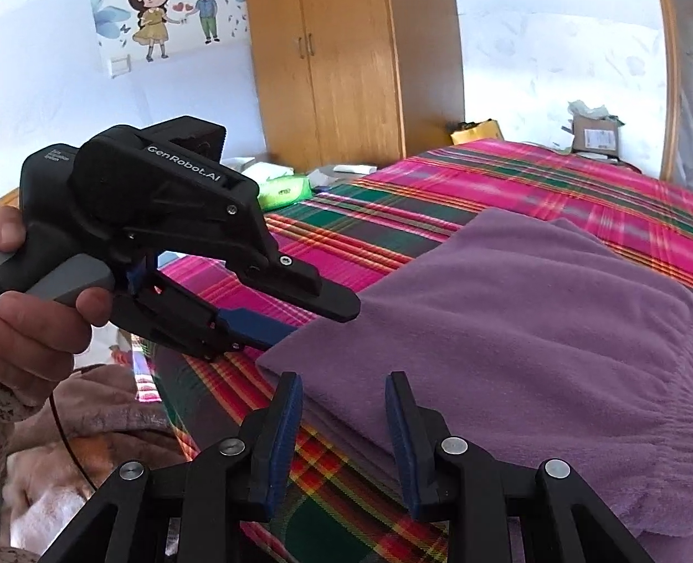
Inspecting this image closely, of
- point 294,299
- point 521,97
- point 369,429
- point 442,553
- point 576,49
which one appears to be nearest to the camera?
point 442,553

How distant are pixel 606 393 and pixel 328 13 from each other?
1422 millimetres

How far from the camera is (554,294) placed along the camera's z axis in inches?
6.62

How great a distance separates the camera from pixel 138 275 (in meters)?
0.16

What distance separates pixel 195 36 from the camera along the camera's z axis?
3.854ft

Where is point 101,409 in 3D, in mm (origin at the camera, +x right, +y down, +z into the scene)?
(-419, 215, 441)

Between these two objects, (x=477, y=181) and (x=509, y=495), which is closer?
(x=509, y=495)

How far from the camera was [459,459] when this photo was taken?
0.228ft

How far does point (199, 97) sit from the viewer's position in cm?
132.5

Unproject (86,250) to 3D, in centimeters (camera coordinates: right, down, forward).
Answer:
(-12.2, -1.6, 12.6)

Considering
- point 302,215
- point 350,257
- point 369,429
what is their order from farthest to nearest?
point 302,215, point 350,257, point 369,429

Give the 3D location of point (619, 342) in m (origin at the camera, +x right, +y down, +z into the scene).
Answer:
(0.139, 0.030, 0.132)

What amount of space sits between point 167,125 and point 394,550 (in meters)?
0.23

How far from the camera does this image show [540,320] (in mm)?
156

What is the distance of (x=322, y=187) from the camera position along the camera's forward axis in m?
0.82

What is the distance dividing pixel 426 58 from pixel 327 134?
0.52m

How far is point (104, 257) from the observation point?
13.1 cm

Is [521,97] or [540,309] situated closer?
[540,309]

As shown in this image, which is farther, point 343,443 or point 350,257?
point 350,257

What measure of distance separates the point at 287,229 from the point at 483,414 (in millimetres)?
270

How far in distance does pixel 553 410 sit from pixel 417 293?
0.322 feet

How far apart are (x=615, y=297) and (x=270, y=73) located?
1.66m

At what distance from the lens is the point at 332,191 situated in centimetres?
42.7
